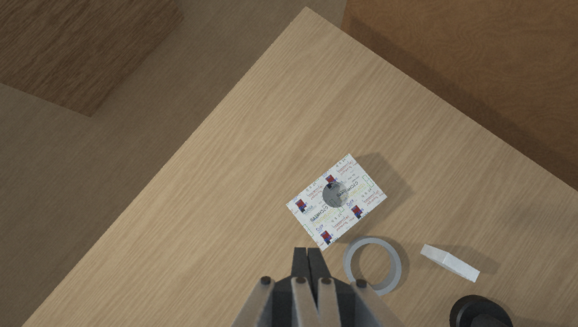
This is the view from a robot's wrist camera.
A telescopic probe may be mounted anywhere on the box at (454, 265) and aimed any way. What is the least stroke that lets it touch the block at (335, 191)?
About 121 millimetres
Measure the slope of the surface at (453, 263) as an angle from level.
About 0°
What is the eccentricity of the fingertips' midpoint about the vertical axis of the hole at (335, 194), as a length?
About 70 millimetres
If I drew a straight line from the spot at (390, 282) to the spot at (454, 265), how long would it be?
About 101 millimetres
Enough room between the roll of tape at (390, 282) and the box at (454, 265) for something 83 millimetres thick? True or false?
False
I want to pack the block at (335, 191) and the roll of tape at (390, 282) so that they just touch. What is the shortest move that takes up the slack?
About 36 millimetres
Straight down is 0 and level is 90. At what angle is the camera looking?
About 9°
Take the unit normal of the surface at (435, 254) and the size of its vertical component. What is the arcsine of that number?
About 0°
